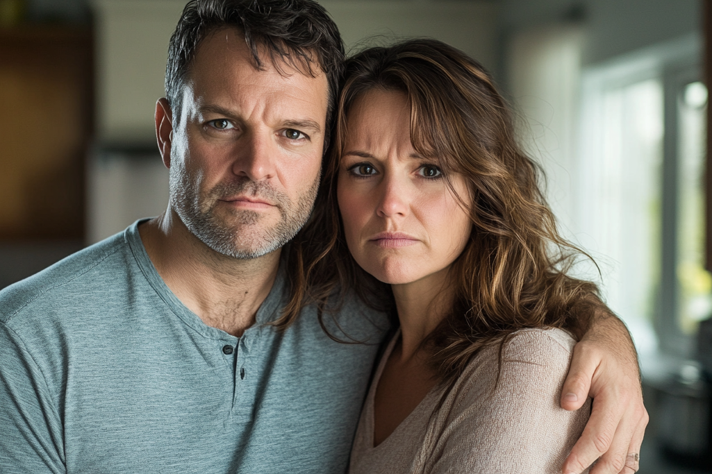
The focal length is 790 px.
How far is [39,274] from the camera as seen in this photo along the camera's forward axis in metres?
1.24

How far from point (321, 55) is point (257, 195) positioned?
0.88ft

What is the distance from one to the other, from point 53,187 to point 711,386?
10.6ft

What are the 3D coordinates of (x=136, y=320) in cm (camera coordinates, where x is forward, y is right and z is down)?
(121, -34, 13)

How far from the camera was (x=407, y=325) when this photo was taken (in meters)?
1.40

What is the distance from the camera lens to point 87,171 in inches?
159

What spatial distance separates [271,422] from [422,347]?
0.93 feet

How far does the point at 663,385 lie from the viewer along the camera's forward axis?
2567 mm

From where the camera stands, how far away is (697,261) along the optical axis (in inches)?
117

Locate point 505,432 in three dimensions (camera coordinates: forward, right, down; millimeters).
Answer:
(1029, 193, 253)

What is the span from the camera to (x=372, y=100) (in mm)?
1295

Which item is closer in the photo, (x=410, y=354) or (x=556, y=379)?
(x=556, y=379)

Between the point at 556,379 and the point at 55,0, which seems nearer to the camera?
the point at 556,379

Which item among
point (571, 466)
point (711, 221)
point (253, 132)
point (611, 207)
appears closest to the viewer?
point (571, 466)

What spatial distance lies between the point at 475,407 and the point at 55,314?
626 millimetres

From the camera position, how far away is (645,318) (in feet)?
10.9

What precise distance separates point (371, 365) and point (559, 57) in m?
2.55

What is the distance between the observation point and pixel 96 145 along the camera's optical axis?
382cm

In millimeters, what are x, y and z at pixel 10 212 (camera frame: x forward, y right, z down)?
(4058, -1804, -127)

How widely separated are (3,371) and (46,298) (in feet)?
0.42

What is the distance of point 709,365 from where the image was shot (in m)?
2.45

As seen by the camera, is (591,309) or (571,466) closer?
(571,466)

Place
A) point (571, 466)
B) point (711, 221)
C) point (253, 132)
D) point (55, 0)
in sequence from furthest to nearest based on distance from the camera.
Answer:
point (55, 0) → point (711, 221) → point (253, 132) → point (571, 466)
